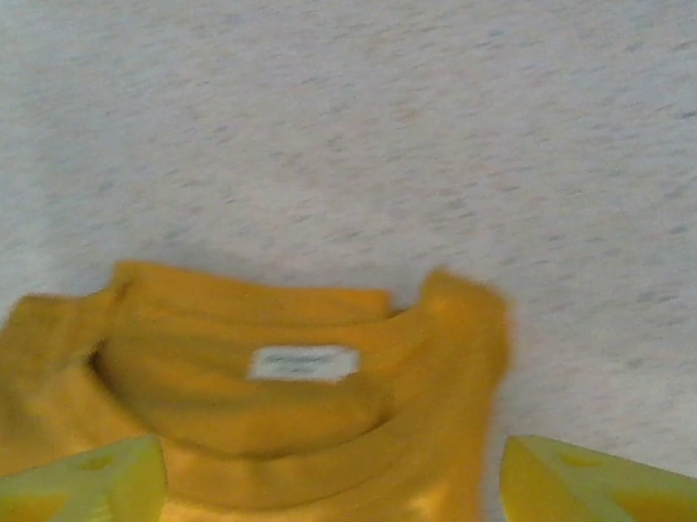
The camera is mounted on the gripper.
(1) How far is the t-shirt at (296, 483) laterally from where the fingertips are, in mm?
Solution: left: 12 mm
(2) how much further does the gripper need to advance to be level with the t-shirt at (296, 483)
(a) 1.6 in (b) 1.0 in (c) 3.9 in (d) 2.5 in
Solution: d
